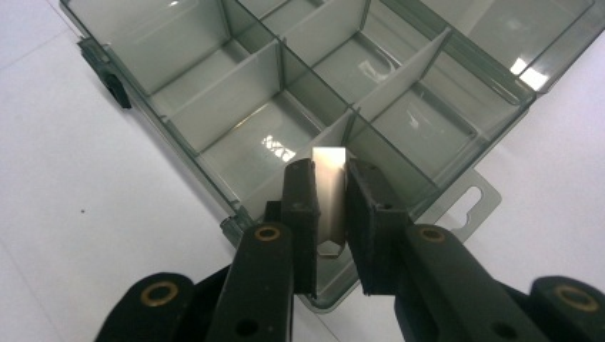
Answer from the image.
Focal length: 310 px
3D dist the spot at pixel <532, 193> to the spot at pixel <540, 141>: 3.1 cm.
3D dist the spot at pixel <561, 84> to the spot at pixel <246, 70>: 18.4 cm.
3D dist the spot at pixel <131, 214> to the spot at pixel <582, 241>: 22.8 cm.
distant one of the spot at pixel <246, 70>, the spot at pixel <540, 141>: The spot at pixel <540, 141>.
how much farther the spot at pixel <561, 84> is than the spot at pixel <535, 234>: 2.6 cm.
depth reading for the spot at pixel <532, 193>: 16.2 cm.
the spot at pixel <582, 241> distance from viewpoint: 15.5 cm.
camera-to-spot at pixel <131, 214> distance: 15.8 cm.
